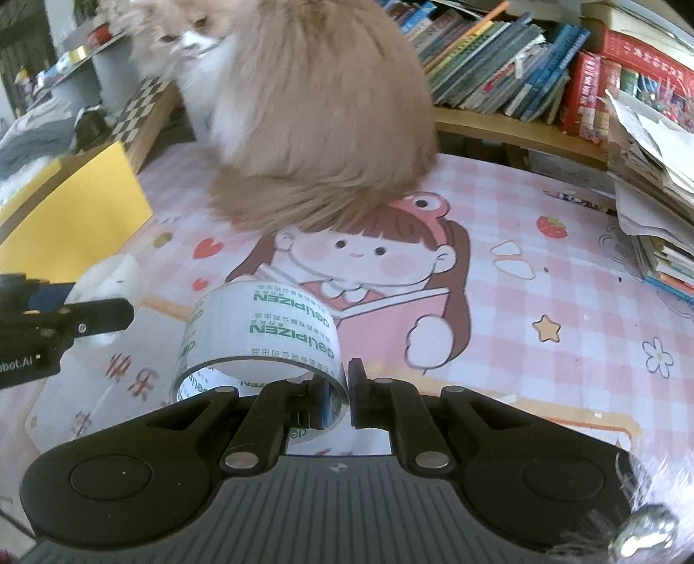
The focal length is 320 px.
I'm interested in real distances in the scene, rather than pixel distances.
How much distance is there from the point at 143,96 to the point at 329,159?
1.770ft

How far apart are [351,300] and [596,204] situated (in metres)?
0.348

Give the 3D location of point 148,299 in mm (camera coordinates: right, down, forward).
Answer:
(-181, 10, 276)

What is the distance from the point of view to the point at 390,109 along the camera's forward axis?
26.7 centimetres

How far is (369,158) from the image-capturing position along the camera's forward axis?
0.287 metres

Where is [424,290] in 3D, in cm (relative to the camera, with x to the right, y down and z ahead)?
(7.0, 0.1, 24.8)

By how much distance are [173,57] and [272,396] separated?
14.79 inches

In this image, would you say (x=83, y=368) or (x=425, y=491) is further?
(x=83, y=368)

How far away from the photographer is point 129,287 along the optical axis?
0.550 ft

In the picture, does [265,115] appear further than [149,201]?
No

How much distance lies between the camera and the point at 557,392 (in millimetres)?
175

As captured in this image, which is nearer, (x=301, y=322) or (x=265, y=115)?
(x=301, y=322)

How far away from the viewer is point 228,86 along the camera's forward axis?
0.269m

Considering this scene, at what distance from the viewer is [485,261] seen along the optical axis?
26.1cm

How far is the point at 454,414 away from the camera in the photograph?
0.242ft

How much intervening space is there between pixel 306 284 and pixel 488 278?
0.498 ft

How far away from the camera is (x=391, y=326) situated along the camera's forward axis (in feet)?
0.756
